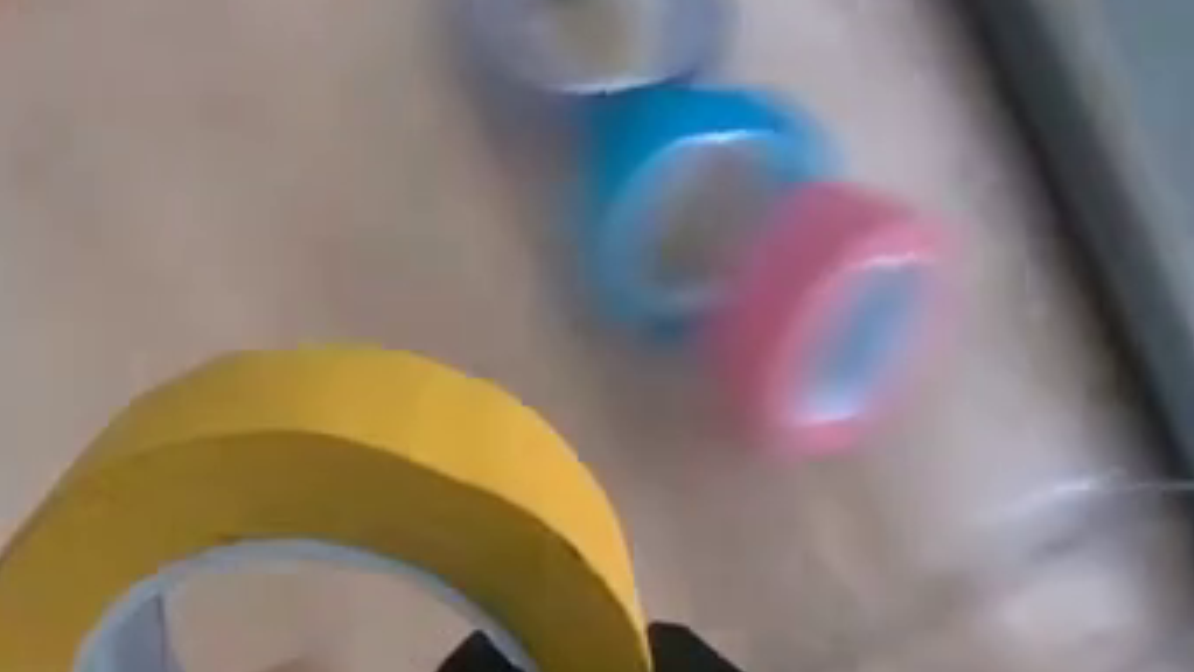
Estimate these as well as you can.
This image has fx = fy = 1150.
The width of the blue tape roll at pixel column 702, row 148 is 5.7cm.
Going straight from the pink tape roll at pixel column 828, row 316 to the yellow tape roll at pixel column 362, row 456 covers 18.5cm.
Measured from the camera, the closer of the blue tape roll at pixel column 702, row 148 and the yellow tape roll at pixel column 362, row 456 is the yellow tape roll.
